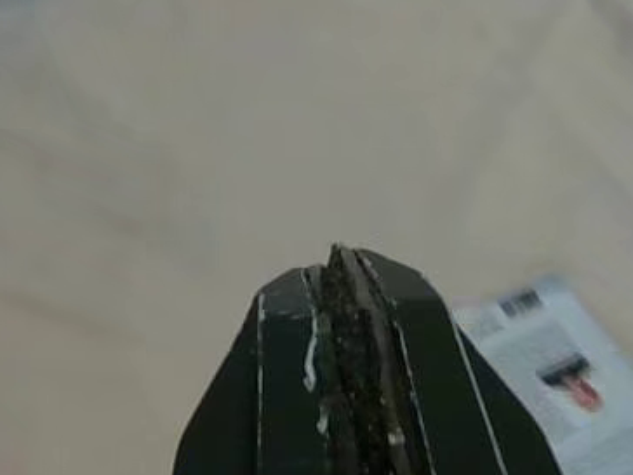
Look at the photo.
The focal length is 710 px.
How much distance separates the camera from the spot at [44, 392]? I need it in inches. Its depth is about 16.8 inches.
How much distance separates the camera from the spot at [242, 237]? I need it in inches. Its depth is about 19.4 inches.
How much distance separates the camera from the spot at [499, 20]? I need it in inches. Its depth is about 24.5 inches.
How much distance separates the camera from the spot at [273, 317]? I need it in inches. Its depth is about 3.2 inches.
How much distance separates the camera from the spot at [524, 237]? I need it in inches. Its depth is about 18.3 inches.
How much distance separates the camera from the spot at [437, 244]? I need it in inches. Its depth is about 18.5 inches.
If I'm looking through this camera, how far away is the spot at [119, 195]? I need it in inches. Roughly 20.8 inches.
